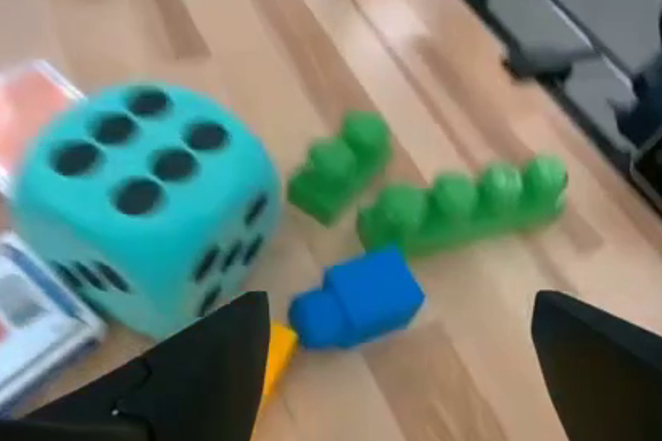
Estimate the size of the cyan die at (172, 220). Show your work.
Real span ≈ 10.1 cm
Endpoints: (64, 112), (237, 285)
Apparent span = √((237 − 64)² + (285 − 112)²) = 245 px
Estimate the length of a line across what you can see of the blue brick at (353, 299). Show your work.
Real span ≈ 3.8 cm
Endpoints: (340, 266), (369, 340)
Apparent span = √((369 − 340)² + (340 − 266)²) = 79 px
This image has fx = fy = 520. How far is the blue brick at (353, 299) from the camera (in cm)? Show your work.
Depth = focal length × real span ÷ apparent span = 520 × 3.8 ÷ 79 = 25.0 cm
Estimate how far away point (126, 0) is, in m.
0.367
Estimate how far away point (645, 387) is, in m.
0.072
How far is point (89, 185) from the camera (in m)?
0.184
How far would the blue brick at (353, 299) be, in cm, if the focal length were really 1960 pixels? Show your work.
Depth = focal length × real span ÷ apparent span = 1960 × 3.8 ÷ 79 = 94.3 cm
